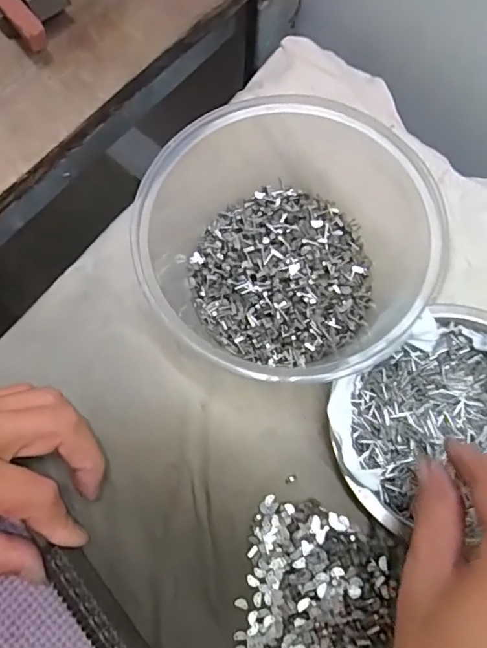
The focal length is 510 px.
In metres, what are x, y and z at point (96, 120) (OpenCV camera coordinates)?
(-0.088, -0.122, 0.303)

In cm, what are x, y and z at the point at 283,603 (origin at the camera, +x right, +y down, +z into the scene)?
(1.9, 13.6, 24.6)

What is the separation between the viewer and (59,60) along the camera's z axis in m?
0.31

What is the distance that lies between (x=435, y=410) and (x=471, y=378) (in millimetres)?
28

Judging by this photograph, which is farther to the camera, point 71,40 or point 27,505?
point 71,40

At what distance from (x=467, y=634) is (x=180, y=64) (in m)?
0.37

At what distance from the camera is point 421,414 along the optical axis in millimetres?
268

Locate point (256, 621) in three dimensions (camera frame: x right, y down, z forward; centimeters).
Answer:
(0.6, 14.5, 24.6)

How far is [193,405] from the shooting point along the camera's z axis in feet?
0.90

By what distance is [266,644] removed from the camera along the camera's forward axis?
24.2 cm

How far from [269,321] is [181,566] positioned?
13.4 cm

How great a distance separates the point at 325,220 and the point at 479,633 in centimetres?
20.5

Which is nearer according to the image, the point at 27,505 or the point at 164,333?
the point at 27,505

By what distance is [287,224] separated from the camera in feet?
0.93

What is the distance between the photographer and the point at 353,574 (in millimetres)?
246

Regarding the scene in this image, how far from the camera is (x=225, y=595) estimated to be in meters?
0.25

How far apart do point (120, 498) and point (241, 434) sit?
0.235ft

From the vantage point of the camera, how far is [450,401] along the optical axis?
0.27 metres

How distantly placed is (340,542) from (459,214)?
207 mm

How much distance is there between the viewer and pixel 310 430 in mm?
273

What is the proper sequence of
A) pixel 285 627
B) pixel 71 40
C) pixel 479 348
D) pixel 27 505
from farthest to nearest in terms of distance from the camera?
1. pixel 71 40
2. pixel 479 348
3. pixel 285 627
4. pixel 27 505

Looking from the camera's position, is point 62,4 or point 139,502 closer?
point 139,502

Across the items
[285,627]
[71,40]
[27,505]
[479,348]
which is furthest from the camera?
[71,40]
